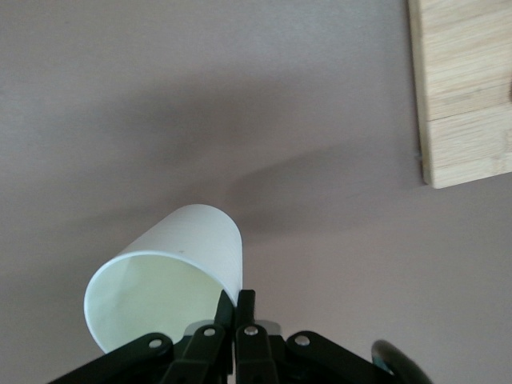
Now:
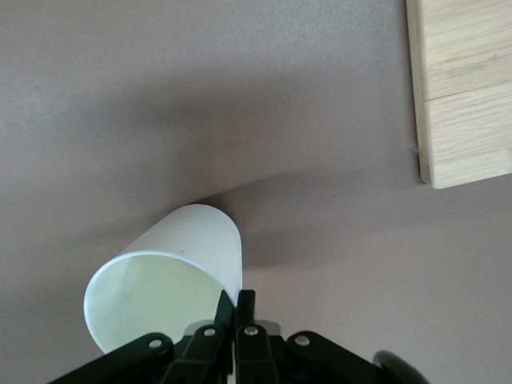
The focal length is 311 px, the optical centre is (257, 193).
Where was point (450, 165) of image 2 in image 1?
[446, 170]
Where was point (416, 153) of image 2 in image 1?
[419, 160]
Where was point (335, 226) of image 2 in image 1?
[355, 219]
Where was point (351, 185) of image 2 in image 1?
[368, 186]
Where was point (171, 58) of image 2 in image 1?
[231, 89]
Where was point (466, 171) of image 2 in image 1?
[459, 174]
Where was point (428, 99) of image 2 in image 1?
[429, 120]
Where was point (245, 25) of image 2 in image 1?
[289, 64]
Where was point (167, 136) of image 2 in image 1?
[225, 148]
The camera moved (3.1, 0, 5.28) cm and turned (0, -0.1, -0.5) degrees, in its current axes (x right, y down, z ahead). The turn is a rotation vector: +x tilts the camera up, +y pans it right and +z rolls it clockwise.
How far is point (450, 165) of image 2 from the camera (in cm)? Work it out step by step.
In image 1: (446, 170)
Lens distortion: small
Without the rotation = (446, 170) rotated by (0, 0.1, 0.5) degrees = (447, 172)
Parallax in y = 172 - 165 = 7 px, too small to triangulate
Estimated depth ~ 18.3 cm
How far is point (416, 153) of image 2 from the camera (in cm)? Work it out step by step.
In image 1: (419, 160)
Lens distortion: small
Without the rotation = (419, 160) rotated by (0, 0.1, 0.5) degrees = (420, 161)
Parallax in y = 161 - 153 = 8 px, too small to triangulate
Estimated depth ~ 19.4 cm
